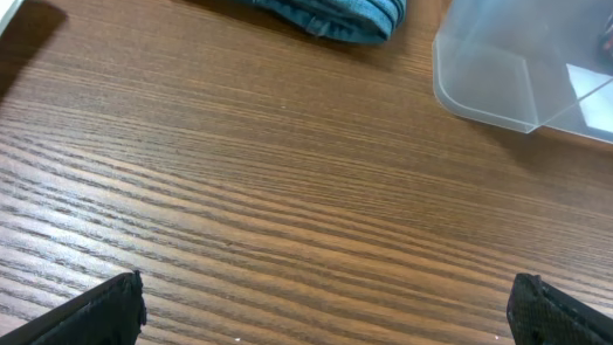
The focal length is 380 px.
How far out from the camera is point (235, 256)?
0.612 ft

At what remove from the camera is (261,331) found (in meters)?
0.173

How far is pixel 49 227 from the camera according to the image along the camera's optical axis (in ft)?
0.589

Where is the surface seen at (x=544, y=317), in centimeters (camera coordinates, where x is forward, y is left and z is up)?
(7.9, -5.1, -3.1)

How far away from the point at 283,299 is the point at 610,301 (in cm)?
18.7

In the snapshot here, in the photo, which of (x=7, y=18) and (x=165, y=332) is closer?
(x=165, y=332)

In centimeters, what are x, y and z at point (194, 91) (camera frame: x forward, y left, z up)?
(22.8, 6.6, 4.8)

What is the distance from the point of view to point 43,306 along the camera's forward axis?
0.539ft

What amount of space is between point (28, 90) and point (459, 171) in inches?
9.85

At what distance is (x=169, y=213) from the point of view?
7.52 inches

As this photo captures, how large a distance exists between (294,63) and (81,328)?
206mm

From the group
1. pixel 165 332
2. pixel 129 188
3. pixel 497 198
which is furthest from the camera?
pixel 497 198

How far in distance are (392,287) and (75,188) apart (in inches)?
6.42

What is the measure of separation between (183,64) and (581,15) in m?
0.218

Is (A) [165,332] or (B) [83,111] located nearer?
(A) [165,332]

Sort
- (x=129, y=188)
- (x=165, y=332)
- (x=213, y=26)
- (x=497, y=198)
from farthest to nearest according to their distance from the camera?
1. (x=213, y=26)
2. (x=497, y=198)
3. (x=129, y=188)
4. (x=165, y=332)

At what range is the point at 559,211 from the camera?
0.761ft

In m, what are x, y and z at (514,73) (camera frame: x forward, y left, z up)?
(0.215, -0.123, 0.059)

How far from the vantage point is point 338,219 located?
0.205 meters

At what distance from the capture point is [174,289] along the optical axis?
0.176 m

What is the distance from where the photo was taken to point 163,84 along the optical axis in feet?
0.743

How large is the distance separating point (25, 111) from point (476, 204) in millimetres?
255

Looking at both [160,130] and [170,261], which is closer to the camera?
[170,261]
